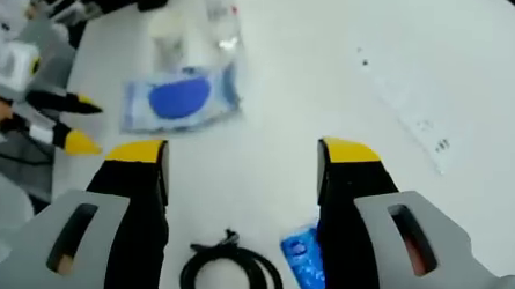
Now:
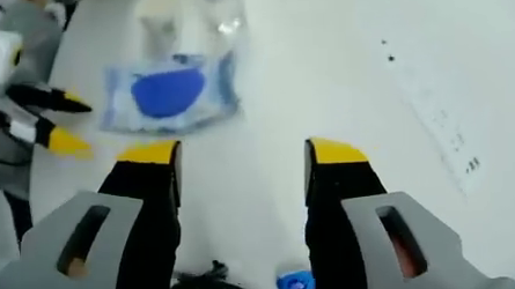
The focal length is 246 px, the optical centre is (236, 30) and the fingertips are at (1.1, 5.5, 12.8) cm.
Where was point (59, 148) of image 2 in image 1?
[76, 149]
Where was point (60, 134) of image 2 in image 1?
[78, 137]
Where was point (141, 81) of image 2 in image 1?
[156, 89]
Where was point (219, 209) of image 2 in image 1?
[227, 191]
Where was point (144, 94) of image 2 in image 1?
[158, 100]
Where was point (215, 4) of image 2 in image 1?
[218, 24]
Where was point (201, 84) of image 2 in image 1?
[208, 90]
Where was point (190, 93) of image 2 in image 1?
[199, 98]
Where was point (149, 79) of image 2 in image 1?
[163, 87]
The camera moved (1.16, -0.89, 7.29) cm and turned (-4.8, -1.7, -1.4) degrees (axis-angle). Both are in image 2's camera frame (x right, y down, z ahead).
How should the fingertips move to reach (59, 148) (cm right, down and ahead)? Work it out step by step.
Same point in image 1: (76, 149)
Lens distortion: too large to triangulate
Depth ≈ 20.1 cm
Right of the camera ≈ -20.2 cm
Down from the camera ≈ 13.5 cm
Offset = (right, down, depth) − fingertips = (-20.2, 13.5, 20.1) − (1.1, 5.5, 12.8) = (-21.3, 8.0, 7.3) cm
Between the fingers? no
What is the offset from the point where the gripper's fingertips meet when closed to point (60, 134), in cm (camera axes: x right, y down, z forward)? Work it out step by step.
Same point in image 1: (78, 137)
Lens distortion: too large to triangulate
Depth ≈ 20.5 cm
Right of the camera ≈ -19.8 cm
Down from the camera ≈ 11.7 cm
Offset = (right, down, depth) − fingertips = (-19.8, 11.7, 20.5) − (1.1, 5.5, 12.8) = (-20.9, 6.2, 7.7) cm
Between the fingers? no
